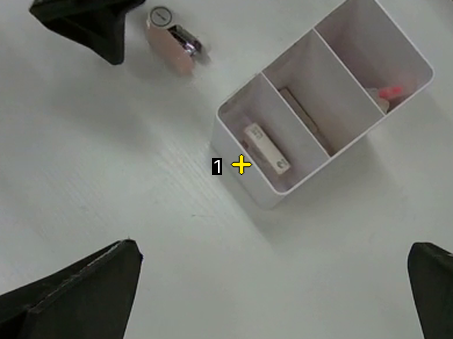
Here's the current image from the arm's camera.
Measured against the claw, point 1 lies left.
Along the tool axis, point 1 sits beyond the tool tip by 0.198 m.
